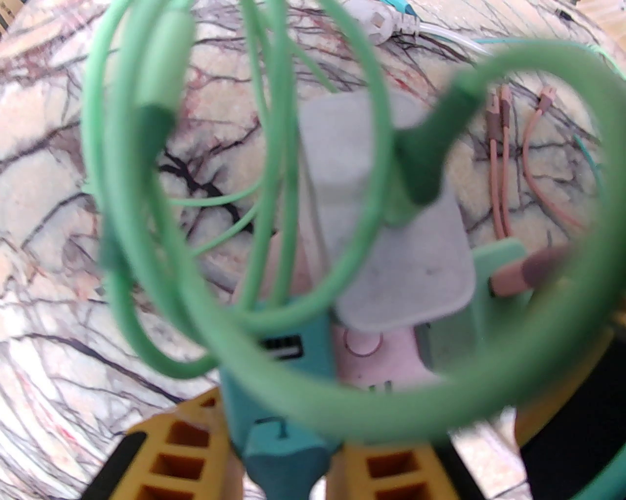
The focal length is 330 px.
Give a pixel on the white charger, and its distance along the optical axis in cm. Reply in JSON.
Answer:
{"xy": [391, 235], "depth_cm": 6.2}

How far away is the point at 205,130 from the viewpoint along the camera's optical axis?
16.3 cm

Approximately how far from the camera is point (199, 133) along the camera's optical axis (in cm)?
16.3

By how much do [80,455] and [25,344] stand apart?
0.084m

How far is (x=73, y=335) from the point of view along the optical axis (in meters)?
0.154

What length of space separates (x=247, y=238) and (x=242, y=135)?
0.053 metres

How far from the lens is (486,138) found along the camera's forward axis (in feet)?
0.499

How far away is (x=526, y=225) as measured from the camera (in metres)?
0.144

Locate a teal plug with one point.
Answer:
[281, 357]

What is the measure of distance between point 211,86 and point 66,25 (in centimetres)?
20.0

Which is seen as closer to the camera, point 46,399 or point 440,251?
point 440,251

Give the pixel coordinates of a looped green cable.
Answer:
[146, 274]

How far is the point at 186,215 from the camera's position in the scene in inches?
6.19

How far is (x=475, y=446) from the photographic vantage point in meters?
0.130

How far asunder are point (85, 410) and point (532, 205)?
0.956 ft

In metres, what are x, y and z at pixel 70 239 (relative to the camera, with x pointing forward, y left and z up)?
(0.161, 0.128, 0.001)

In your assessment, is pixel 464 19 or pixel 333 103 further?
pixel 464 19

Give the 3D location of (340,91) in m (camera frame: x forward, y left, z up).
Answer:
(0.161, -0.029, 0.081)

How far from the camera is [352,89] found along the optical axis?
160mm

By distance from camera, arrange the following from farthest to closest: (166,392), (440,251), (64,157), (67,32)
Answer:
(67,32), (64,157), (166,392), (440,251)
